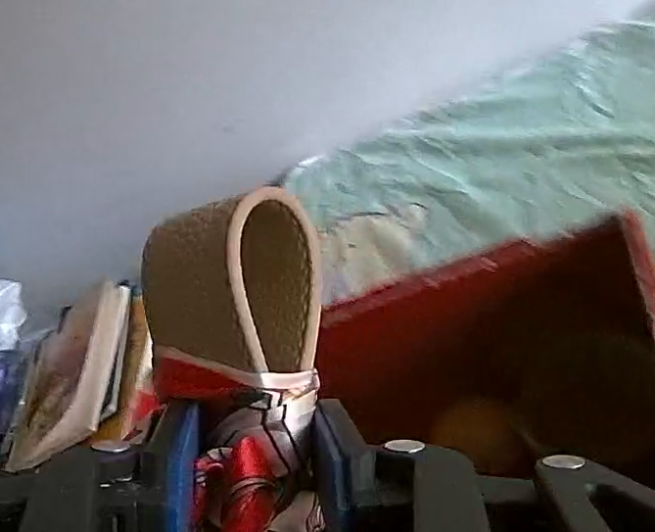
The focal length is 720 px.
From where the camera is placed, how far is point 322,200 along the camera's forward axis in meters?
0.71

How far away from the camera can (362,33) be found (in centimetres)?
67.8

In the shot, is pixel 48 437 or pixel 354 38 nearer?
pixel 48 437

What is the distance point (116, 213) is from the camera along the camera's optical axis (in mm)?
871

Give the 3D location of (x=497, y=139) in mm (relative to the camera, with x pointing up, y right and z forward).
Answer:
(109, 150, 623)

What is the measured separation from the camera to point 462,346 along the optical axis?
1.231 ft

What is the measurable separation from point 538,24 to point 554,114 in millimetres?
110

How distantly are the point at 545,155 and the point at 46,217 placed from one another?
0.62 m

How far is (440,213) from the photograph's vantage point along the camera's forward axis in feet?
1.96

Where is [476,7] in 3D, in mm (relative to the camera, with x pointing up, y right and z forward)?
(239, 143, 645)

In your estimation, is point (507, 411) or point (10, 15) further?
point (10, 15)

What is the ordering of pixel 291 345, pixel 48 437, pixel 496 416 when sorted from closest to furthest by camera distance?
pixel 291 345, pixel 496 416, pixel 48 437

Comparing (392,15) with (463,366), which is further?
(392,15)

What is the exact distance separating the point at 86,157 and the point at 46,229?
142 millimetres

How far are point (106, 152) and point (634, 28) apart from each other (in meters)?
0.58

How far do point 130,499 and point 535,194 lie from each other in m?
0.50

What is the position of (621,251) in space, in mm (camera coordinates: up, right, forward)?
(6, 136, 318)

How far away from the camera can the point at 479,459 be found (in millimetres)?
362

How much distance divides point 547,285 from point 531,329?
31mm

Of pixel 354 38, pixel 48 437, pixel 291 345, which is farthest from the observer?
pixel 354 38

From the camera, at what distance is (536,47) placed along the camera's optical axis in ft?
2.18

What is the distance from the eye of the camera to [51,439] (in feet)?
2.03

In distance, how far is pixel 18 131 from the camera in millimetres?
801
